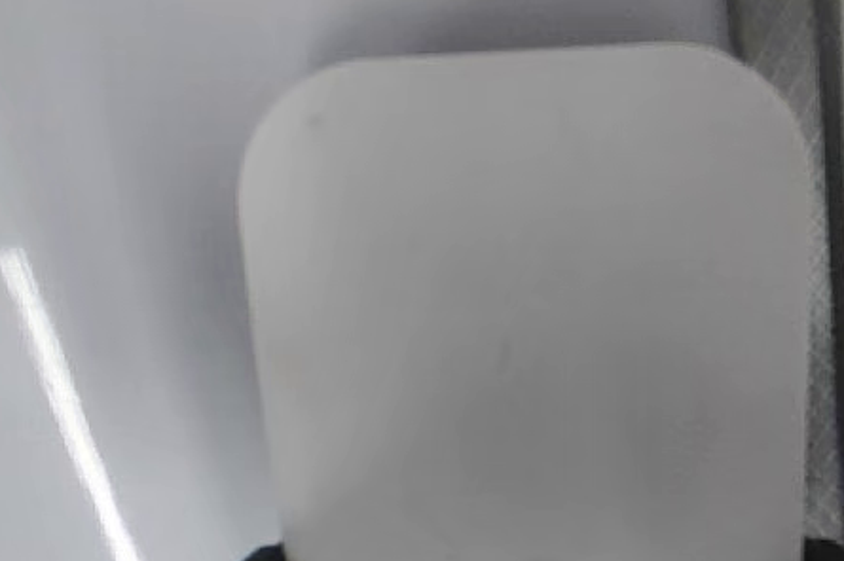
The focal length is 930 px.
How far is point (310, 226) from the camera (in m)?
0.098
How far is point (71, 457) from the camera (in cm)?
14.8
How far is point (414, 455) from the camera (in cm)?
10.5
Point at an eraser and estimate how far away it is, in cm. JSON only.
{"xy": [530, 368], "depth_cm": 10.1}
